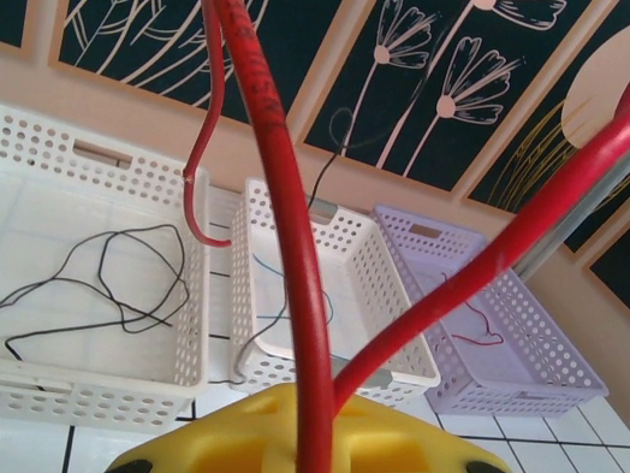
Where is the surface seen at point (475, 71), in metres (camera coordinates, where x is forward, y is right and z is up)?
(0.732, 0.244, 0.251)

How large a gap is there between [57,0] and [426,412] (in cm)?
64.7

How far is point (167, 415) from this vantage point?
0.37 metres

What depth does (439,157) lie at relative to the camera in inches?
32.29

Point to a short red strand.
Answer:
[488, 342]

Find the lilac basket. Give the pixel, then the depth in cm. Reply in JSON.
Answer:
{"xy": [539, 365], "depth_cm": 72.4}

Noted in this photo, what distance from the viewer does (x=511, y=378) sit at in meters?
0.70

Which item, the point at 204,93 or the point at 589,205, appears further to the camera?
the point at 589,205

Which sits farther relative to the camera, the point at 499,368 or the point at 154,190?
the point at 499,368

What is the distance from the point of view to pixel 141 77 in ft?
2.01

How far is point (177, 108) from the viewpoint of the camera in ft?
2.14

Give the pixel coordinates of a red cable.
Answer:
[286,246]

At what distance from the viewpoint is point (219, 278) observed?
57.7cm

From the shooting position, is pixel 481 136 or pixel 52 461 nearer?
pixel 52 461

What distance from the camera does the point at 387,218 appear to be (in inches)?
30.58

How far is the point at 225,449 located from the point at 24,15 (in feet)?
2.09

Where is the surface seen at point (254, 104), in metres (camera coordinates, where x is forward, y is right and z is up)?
(0.057, -0.007, 0.016)

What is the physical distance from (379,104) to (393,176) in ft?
0.47

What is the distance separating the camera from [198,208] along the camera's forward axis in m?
0.56

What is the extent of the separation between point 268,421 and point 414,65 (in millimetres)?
701
